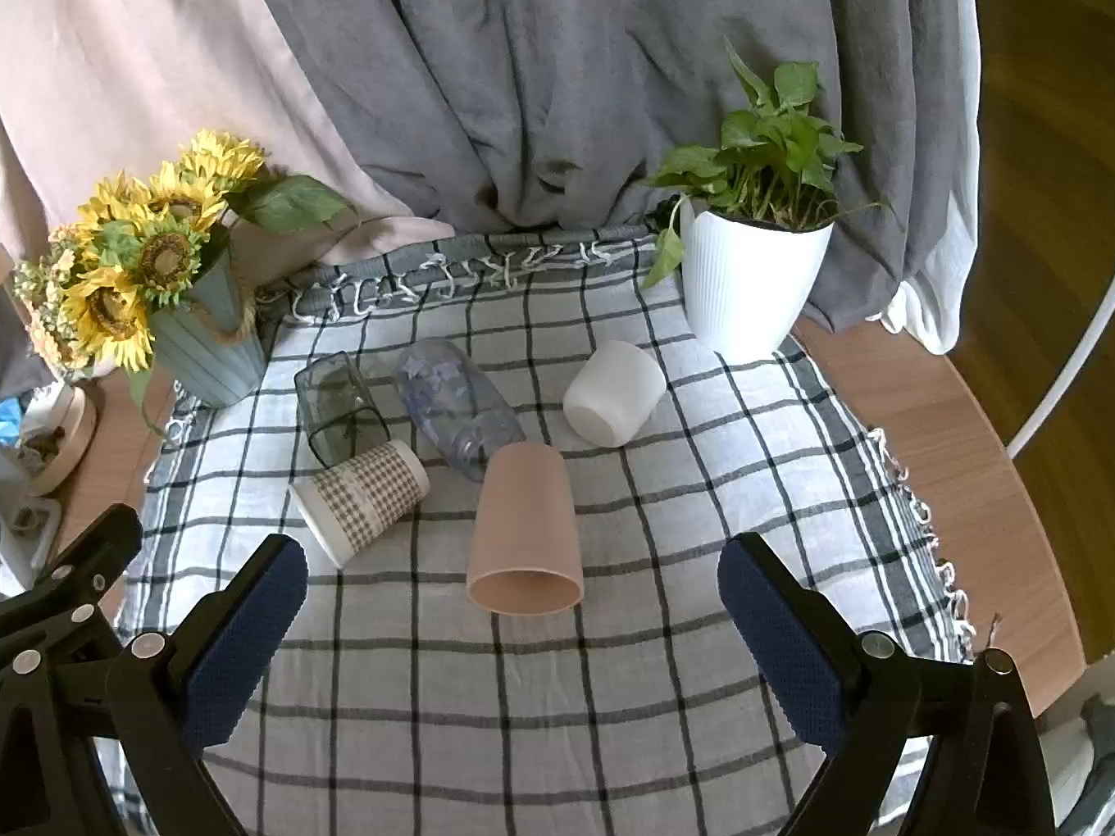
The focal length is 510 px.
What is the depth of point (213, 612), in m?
0.075
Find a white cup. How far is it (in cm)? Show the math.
Pixel: (615, 392)
Edge pixels: (583, 439), (644, 350)
Span in the image = sqrt((644 - 583)^2 + (439 - 350)^2) = 108 px
True span: about 8.5 cm
Depth = focal length * true span / span in the image = 510 * 8.5 / 108 = 40.1 cm
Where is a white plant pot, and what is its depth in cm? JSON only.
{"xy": [754, 285], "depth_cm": 37.7}
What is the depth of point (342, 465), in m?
0.356
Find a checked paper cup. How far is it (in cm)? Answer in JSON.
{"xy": [360, 498], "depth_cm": 33.9}
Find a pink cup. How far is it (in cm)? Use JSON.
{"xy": [526, 531], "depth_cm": 29.8}
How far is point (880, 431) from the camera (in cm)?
35.7
